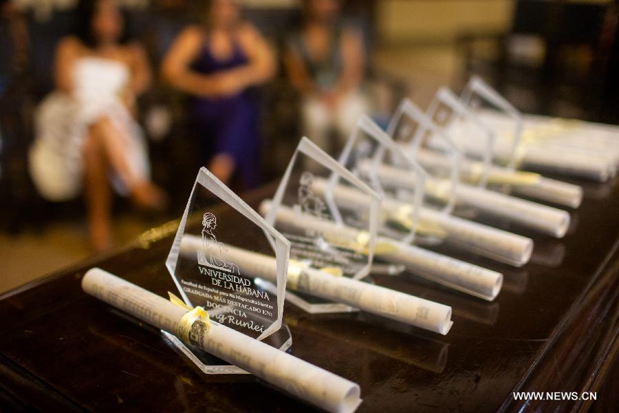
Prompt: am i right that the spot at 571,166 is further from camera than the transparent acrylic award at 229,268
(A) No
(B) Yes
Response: (B)

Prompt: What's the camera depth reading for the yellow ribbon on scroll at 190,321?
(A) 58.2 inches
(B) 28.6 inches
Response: (B)

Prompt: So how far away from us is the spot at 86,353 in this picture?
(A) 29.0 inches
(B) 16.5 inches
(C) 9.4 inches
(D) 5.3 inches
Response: (A)

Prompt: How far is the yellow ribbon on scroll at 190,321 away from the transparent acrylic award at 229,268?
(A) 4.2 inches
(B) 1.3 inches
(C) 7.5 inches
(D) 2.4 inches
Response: (D)

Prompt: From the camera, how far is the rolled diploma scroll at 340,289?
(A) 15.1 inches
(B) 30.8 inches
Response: (B)

